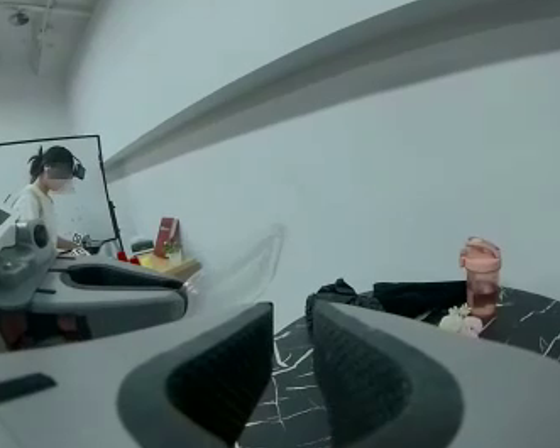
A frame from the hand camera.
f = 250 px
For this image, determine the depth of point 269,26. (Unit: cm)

Close to 62.7 cm.

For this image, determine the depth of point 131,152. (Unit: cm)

Close to 164.6 cm.

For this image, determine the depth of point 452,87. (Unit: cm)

Close to 51.7 cm.

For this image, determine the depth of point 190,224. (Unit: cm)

Close to 142.9 cm.

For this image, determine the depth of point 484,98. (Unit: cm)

Close to 47.9 cm.

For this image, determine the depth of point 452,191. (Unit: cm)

Close to 60.2 cm.

